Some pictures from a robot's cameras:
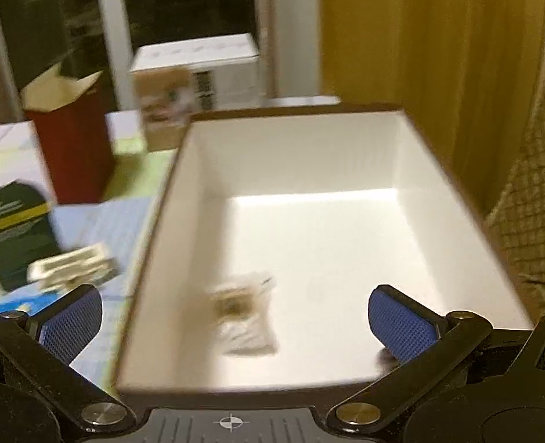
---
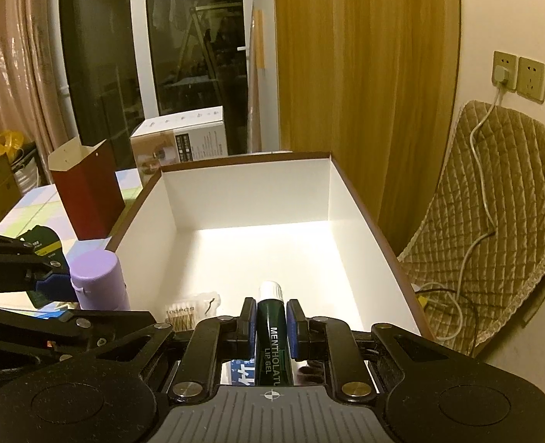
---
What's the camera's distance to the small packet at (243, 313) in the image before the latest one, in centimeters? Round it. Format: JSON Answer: {"estimate_cm": 35}
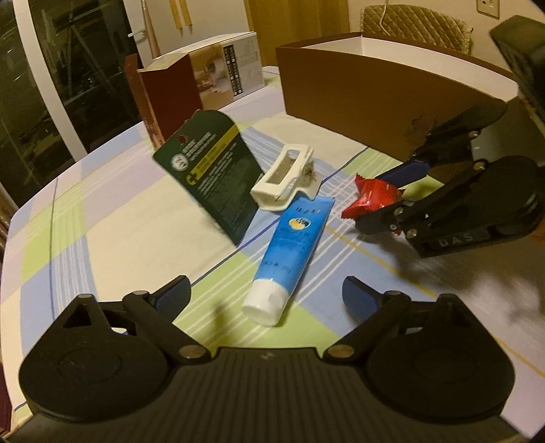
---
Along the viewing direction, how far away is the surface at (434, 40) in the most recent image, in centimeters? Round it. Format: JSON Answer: {"estimate_cm": 53}
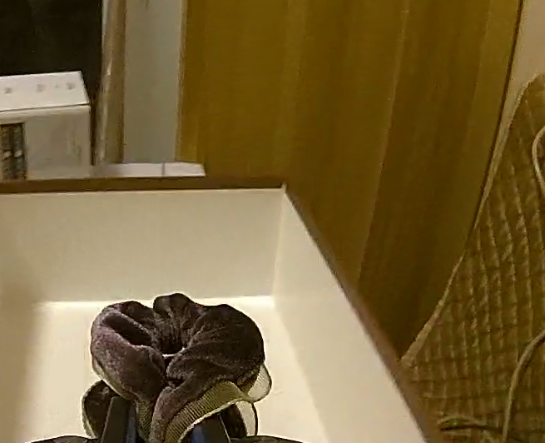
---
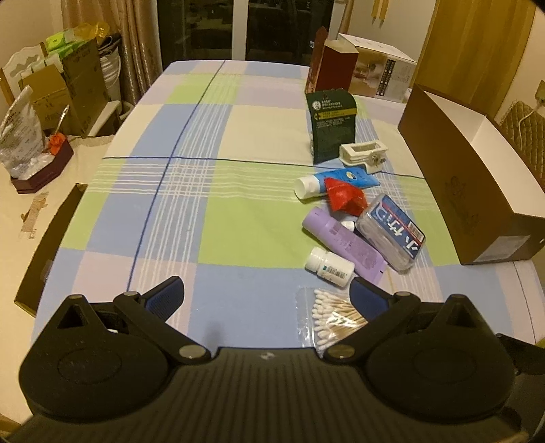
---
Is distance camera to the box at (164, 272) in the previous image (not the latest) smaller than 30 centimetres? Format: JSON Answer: {"estimate": false}
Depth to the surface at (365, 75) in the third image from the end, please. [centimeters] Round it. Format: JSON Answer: {"estimate_cm": 24}
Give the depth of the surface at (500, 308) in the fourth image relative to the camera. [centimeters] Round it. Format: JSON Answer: {"estimate_cm": 82}
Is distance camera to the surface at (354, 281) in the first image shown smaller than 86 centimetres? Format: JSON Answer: {"estimate": true}
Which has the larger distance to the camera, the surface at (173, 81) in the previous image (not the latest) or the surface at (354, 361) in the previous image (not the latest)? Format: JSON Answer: {"estimate": "surface at (173, 81) in the previous image (not the latest)"}
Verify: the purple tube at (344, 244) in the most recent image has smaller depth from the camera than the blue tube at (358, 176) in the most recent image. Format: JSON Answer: {"estimate": true}
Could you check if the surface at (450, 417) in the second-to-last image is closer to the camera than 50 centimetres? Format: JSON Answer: {"estimate": false}
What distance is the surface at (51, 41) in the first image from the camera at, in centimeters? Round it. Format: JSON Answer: {"estimate_cm": 167}
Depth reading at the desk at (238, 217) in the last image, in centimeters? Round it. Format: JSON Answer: {"estimate_cm": 30}
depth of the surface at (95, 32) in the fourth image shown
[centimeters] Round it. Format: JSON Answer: {"estimate_cm": 180}
